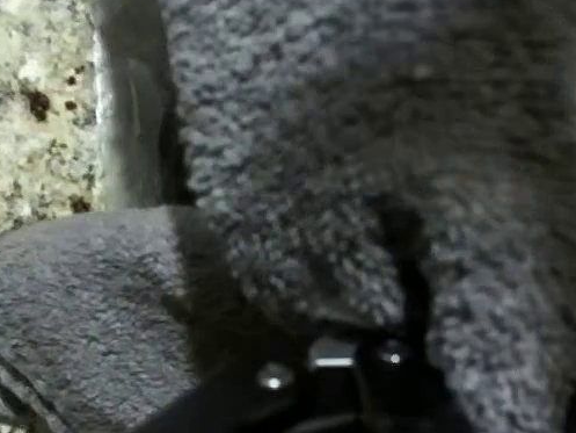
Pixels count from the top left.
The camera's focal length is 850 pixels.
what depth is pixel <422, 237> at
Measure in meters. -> 0.12m
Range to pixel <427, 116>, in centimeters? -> 12cm
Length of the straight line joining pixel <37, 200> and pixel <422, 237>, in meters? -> 0.24m
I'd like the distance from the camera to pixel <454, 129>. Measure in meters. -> 0.12m
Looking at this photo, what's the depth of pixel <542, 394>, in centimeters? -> 12cm
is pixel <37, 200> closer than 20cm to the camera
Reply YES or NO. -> NO
